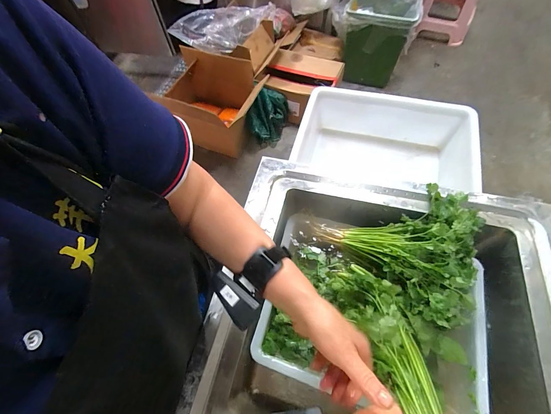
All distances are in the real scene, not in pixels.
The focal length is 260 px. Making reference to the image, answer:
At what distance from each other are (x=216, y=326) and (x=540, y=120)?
209.8cm

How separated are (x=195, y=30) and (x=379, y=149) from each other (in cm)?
120.2

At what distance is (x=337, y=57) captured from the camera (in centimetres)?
165.6

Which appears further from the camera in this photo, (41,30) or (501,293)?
(501,293)

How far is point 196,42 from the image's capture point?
4.691 feet

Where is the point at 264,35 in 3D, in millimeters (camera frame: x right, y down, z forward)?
(-69, -1059, 1633)

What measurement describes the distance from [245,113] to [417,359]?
4.469 ft

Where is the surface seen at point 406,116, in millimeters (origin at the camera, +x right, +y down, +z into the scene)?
(421, -291, 850)

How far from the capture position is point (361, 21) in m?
1.471

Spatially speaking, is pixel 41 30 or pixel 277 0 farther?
pixel 277 0

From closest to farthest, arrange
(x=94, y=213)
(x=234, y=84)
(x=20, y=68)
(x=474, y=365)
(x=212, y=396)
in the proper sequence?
(x=20, y=68), (x=94, y=213), (x=212, y=396), (x=474, y=365), (x=234, y=84)

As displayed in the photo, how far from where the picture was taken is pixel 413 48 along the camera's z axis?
71.63 inches

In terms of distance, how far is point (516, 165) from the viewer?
4.812ft

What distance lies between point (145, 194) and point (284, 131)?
1.563 meters

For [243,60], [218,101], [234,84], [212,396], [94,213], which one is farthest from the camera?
[218,101]

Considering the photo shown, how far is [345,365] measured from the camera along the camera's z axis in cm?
26.9

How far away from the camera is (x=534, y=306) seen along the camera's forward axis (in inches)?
17.09

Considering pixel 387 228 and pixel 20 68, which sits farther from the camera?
pixel 387 228

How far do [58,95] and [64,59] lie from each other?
0.024m

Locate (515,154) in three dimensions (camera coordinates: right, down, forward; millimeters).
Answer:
(1354, -294, 1487)

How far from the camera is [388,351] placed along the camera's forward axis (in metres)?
0.335

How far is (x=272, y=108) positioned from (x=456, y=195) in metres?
1.237

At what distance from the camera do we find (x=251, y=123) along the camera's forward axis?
4.977 feet
